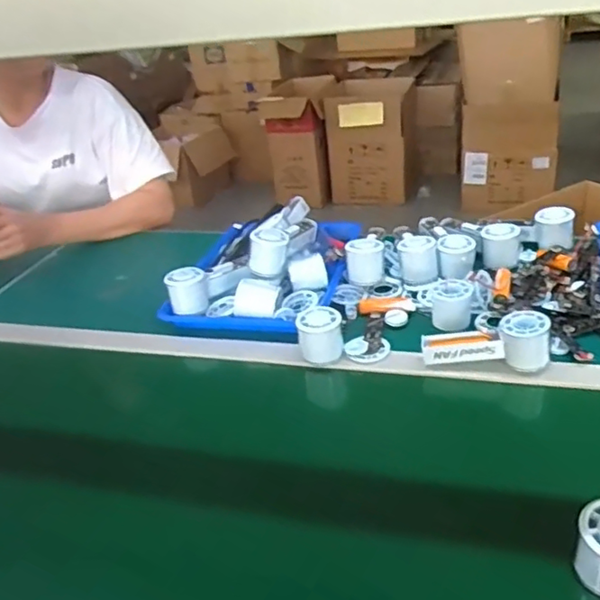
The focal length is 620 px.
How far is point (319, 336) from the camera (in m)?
0.781
